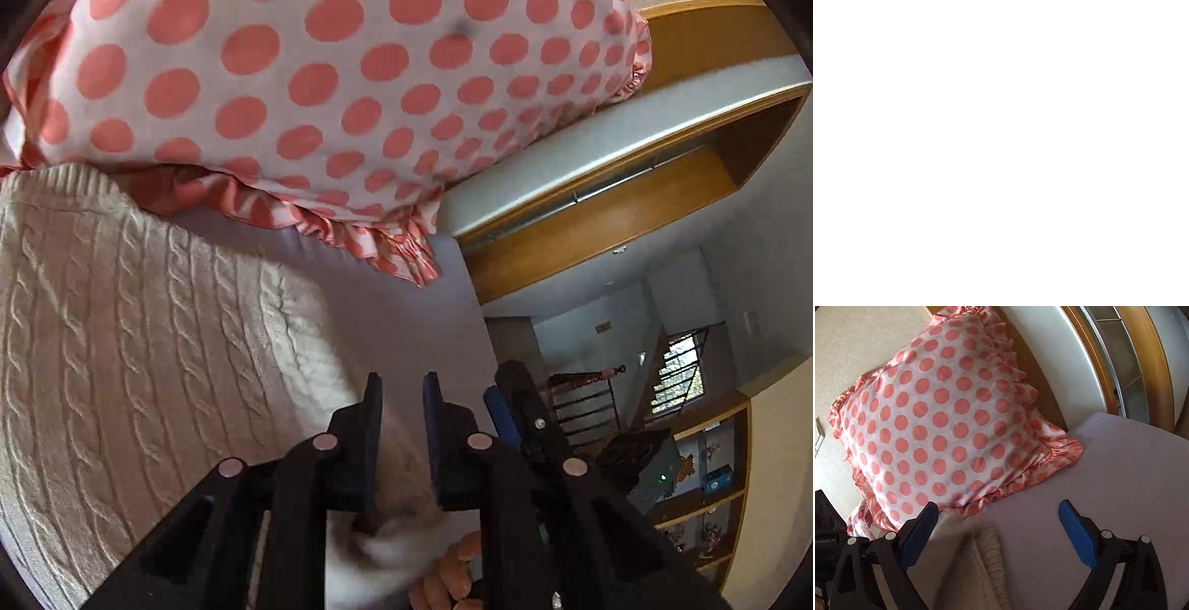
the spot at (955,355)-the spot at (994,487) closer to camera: the spot at (955,355)
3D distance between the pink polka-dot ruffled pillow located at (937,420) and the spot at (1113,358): 102 centimeters
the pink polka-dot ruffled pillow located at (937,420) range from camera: 25 centimeters
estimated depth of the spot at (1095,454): 26 centimeters
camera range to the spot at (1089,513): 17 centimeters
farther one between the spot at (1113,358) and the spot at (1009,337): the spot at (1113,358)
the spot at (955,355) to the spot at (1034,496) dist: 29 centimeters
